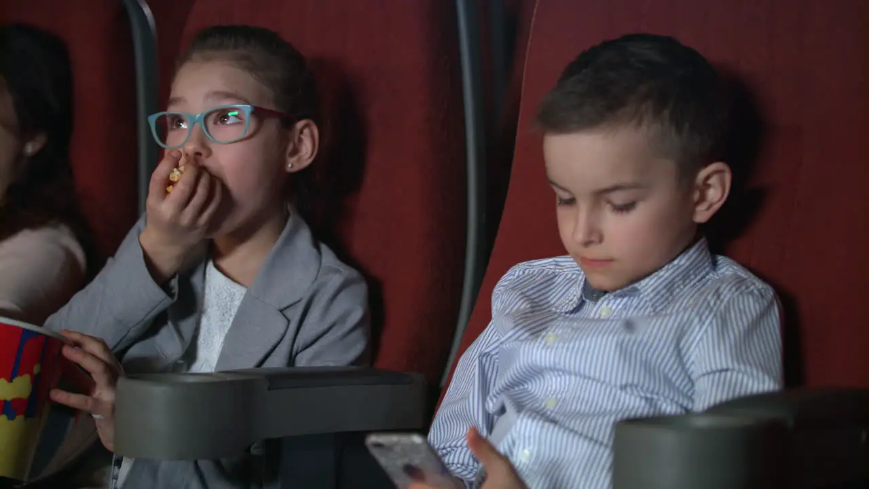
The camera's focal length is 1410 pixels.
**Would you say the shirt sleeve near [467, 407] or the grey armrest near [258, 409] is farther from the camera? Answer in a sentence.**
Ranking the shirt sleeve near [467, 407] and the grey armrest near [258, 409] by depth, the farther comes out as the shirt sleeve.

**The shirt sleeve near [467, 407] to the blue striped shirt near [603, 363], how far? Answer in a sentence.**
Taking depth into account, the shirt sleeve near [467, 407] and the blue striped shirt near [603, 363] are 15.9 cm apart.

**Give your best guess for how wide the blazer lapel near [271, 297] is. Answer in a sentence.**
The width across the blazer lapel near [271, 297] works out to 6.0 cm.

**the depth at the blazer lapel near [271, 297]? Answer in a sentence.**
By my estimate, the blazer lapel near [271, 297] is 136.2 cm from the camera.

